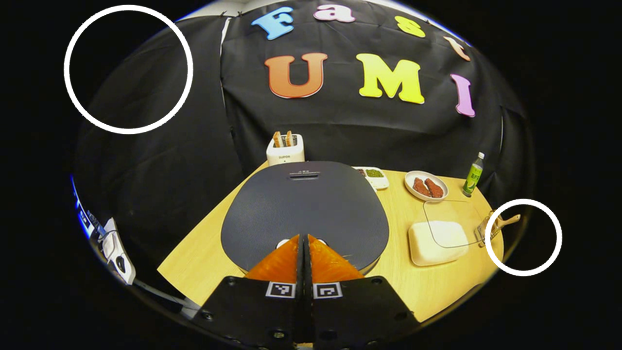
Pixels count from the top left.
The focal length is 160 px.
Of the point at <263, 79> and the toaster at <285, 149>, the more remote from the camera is the point at <263, 79>.
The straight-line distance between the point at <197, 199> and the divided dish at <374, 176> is 896mm.
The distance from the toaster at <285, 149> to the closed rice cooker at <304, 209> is 315mm.
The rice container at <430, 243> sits 233mm from the camera.
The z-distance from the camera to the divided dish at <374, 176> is 570mm.
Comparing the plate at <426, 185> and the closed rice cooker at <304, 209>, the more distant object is the plate.
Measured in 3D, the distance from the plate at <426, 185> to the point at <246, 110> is 915mm.
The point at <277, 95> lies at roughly 627mm from the camera.
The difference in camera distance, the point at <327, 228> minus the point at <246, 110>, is -513mm.
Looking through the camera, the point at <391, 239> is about 311mm away.
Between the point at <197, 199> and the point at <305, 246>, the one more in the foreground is the point at <305, 246>.
